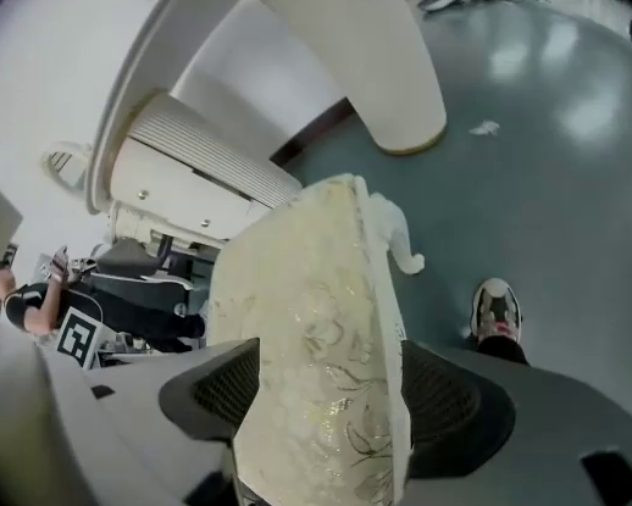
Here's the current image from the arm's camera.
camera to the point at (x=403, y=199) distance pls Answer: 0.514 metres
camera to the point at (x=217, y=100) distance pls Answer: 0.634 metres
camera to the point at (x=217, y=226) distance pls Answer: 0.588 metres
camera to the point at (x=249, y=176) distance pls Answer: 0.584 metres
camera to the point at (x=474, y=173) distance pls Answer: 0.391 metres
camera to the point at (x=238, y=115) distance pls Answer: 0.734 metres
